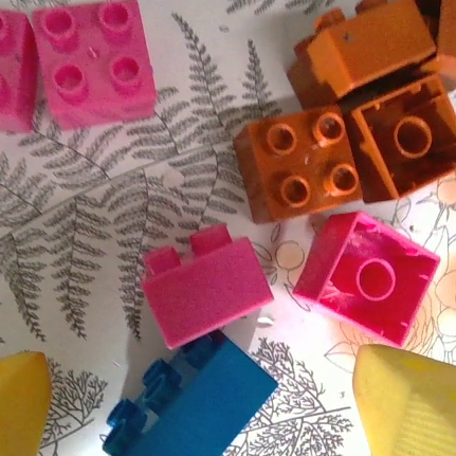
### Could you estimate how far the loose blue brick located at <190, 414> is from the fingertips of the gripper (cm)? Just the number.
2.0

